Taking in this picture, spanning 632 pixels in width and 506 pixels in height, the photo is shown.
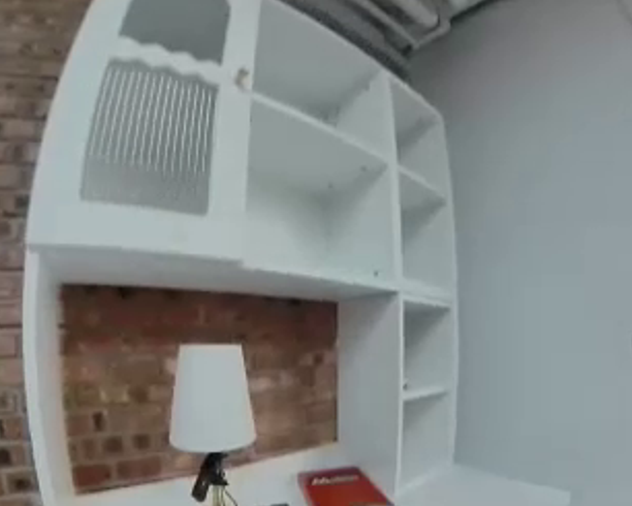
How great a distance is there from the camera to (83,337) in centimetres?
57.2

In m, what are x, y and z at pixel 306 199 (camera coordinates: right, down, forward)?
(-0.027, -0.157, 0.940)

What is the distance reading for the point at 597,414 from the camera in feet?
2.407

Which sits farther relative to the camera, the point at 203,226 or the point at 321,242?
the point at 321,242

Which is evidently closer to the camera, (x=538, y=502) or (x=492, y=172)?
(x=538, y=502)

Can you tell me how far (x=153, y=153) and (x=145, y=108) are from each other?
0.259 ft

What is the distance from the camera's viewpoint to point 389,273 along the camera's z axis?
75.6 centimetres

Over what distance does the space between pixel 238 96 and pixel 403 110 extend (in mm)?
689

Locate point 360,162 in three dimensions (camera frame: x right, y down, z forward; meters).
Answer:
(0.110, -0.233, 0.815)

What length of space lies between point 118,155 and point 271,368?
636 mm

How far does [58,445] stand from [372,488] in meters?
0.673

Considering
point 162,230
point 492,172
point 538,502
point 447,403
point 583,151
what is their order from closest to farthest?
point 162,230 → point 538,502 → point 447,403 → point 583,151 → point 492,172

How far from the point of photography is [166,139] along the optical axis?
1.497 ft

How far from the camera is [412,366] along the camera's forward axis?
37.89 inches

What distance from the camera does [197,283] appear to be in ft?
2.103

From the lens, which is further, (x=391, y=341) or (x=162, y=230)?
(x=391, y=341)

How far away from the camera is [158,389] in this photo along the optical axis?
2.075 ft

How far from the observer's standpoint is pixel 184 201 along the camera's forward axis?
0.451 m

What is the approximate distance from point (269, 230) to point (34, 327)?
59.5 centimetres

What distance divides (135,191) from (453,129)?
146.2 centimetres

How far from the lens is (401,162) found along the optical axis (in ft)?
3.861

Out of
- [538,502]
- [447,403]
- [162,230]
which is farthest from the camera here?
[447,403]

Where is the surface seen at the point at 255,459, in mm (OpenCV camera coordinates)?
(-174, 555, 716)
